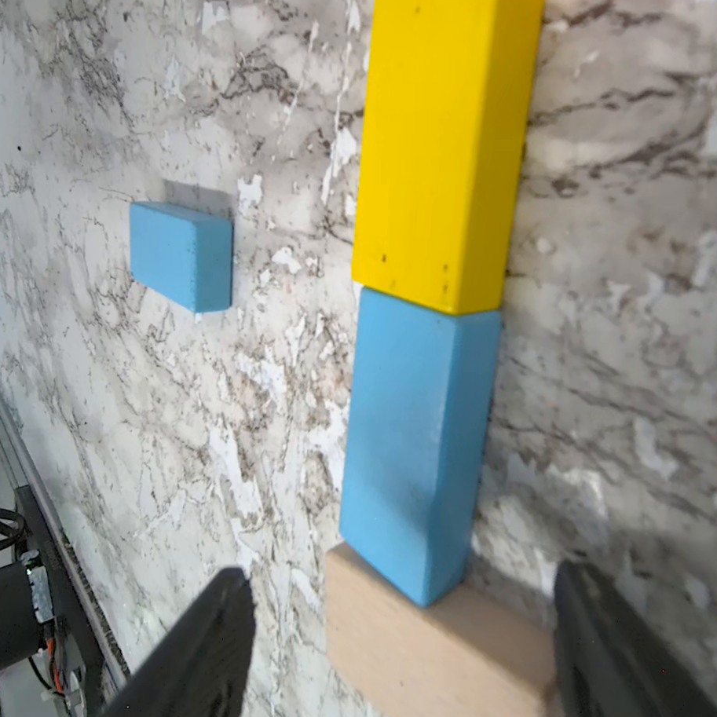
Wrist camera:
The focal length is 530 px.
Q: What's the light blue block near (426, 357)'s width?
Options: 3.0 cm | 5.9 cm | 1.6 cm
A: 3.0 cm
Q: What is the longest dimension of the light blue block near (426, 357)?
Options: 5.7 cm | 11.8 cm
A: 5.7 cm
